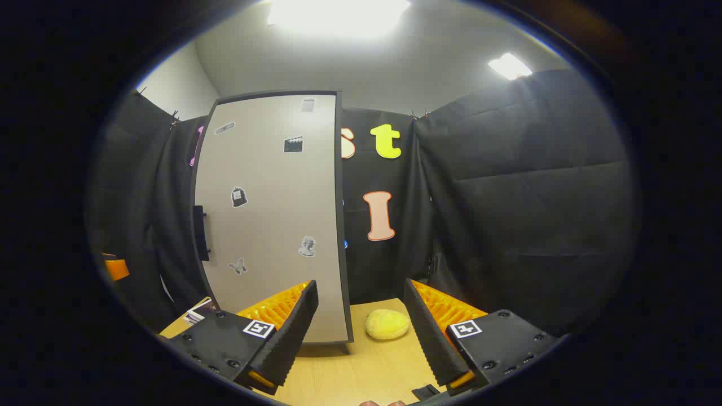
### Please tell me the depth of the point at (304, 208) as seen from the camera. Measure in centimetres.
Roughly 38.0 cm.

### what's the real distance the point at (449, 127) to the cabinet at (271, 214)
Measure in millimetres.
I get 1024 mm.

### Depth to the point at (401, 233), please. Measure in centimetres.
Approximately 112.1 cm.

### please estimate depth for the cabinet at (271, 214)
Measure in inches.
The cabinet at (271, 214) sits about 14.1 in away.

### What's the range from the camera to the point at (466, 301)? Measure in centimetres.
Roughly 69.2 cm.

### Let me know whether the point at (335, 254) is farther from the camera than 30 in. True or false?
false

